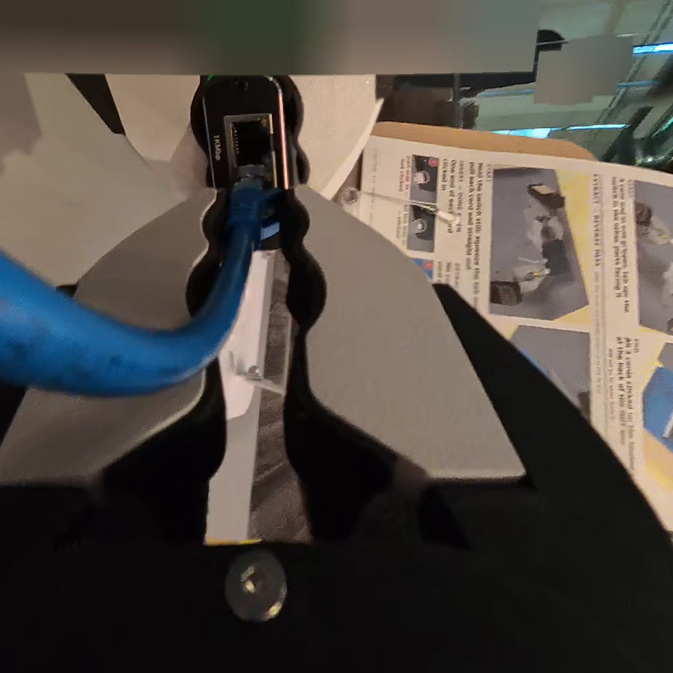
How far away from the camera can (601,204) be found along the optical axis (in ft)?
1.493

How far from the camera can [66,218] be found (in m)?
0.292

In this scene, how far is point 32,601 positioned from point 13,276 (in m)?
0.032

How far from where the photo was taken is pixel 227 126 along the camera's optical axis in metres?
0.130

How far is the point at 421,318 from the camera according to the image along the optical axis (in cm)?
9.2

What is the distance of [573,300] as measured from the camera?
45.3cm

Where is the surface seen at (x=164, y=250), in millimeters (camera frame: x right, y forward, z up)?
(-35, 98, 18)

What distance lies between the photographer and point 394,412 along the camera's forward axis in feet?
0.255

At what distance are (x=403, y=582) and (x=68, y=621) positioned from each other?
1.25 inches

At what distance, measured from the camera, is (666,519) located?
0.469 m

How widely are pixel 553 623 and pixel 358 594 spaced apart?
0.058ft

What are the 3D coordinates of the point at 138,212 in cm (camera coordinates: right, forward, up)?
(-14.9, 36.0, 9.5)

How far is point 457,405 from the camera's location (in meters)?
0.080

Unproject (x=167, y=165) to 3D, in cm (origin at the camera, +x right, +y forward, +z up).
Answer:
(-5.1, 14.4, 5.2)

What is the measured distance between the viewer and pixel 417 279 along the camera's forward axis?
9.9 centimetres
